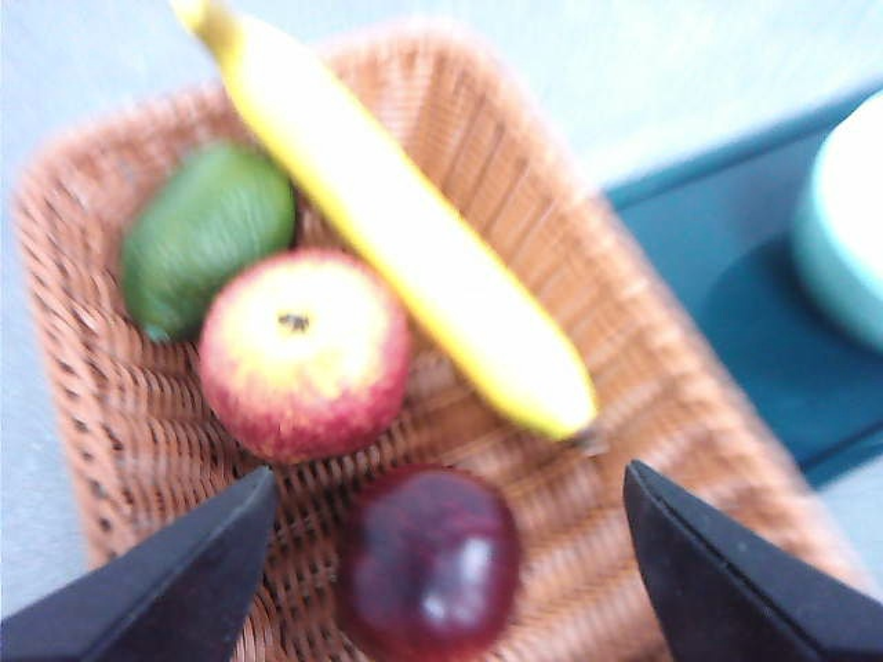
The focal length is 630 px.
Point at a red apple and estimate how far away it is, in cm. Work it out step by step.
Pixel: (305, 344)
Edges: (304, 250), (304, 458)
Apparent span = 458 − 250 = 208 px
Actual span ≈ 7.0 cm
Distance from the camera = focal length × actual span ÷ apparent span = 630 × 7.0 ÷ 208 = 21.2 cm
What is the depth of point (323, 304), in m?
0.200
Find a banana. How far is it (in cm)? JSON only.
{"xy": [311, 123], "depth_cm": 22.7}
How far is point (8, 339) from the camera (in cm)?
27.9
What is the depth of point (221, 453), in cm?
23.8
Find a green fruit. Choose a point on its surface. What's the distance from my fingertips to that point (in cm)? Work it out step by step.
Where the fingertips would meet: at (457, 482), depth ≈ 12.3 cm
Green fruit: at (222, 214), depth ≈ 23.1 cm
Forward = object depth − fingertip depth = 23.1 − 12.3 = 10.8 cm
Right of the fingertips ≈ -8.5 cm
Down from the fingertips ≈ -7.3 cm
Total distance = √(forward² + right² + down²) = √(10.8² + (-8.5)² + (-7.3)²) = 15.6 cm
